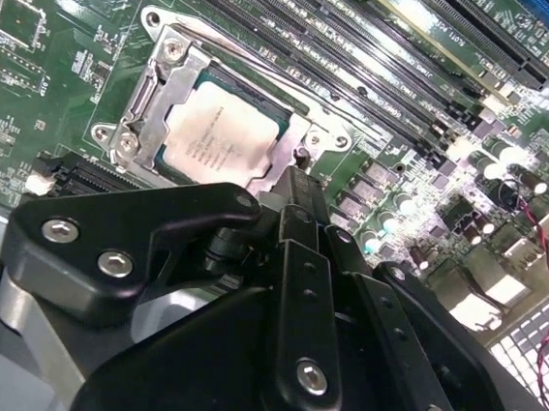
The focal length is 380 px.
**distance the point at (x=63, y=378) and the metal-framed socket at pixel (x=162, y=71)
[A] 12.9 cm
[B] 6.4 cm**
[A] 12.9 cm

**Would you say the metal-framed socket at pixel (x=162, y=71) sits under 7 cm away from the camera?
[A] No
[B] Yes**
[A] No

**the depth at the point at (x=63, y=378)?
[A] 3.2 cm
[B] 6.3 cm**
[B] 6.3 cm

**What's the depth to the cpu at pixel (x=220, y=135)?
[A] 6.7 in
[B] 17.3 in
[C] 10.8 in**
[A] 6.7 in

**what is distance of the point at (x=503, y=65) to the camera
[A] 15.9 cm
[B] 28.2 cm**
[A] 15.9 cm

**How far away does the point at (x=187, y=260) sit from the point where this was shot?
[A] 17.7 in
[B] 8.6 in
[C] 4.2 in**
[C] 4.2 in

